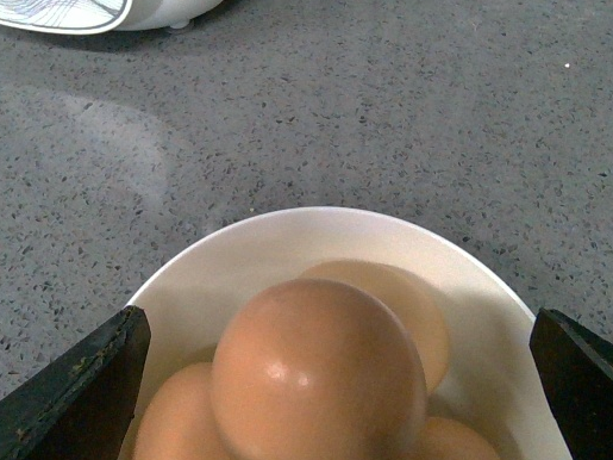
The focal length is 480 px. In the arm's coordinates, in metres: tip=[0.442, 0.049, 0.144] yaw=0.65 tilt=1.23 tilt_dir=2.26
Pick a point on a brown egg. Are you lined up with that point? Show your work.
Brown egg: pixel (319, 389)
Going straight down, the gripper lands at: (329, 321)
Error right in the picture ≈ -0.002 m
Error up in the picture ≈ -0.019 m
Picture right, in the arm's axes = (cos(yaw), sin(yaw)) = (cos(0.65), sin(0.65)) = (0.796, 0.605)
Picture up, in the arm's axes = (-sin(yaw), cos(yaw)) = (-0.605, 0.796)
Move = error right · picture right + error up · picture up = -0.002 · (0.796, 0.605) + (-0.019) · (-0.605, 0.796) = (0.010, -0.016) m
New position = tip + move = (0.442, 0.049) + (0.010, -0.016) = (0.452, 0.033) m
Distance to move = √(0.010² + (-0.016)²) = 0.019 m
Lined up (within 0.02 m)? 0.019 < 0.02, so yes
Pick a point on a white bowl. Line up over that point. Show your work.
White bowl: pixel (261, 252)
Going straight down, the gripper lands at: (329, 321)
Error right in the picture ≈ -0.019 m
Error up in the picture ≈ 0.036 m
Picture right, in the arm's axes = (cos(yaw), sin(yaw)) = (cos(0.65), sin(0.65)) = (0.796, 0.605)
Picture up, in the arm's axes = (-sin(yaw), cos(yaw)) = (-0.605, 0.796)
Move = error right · picture right + error up · picture up = -0.019 · (0.796, 0.605) + 0.036 · (-0.605, 0.796) = (-0.037, 0.017) m
New position = tip + move = (0.442, 0.049) + (-0.037, 0.017) = (0.405, 0.066) m
Distance to move = √((-0.037)² + 0.017²) = 0.041 m
Lined up already (within 0.02 m)? 0.041 ≥ 0.02, so no
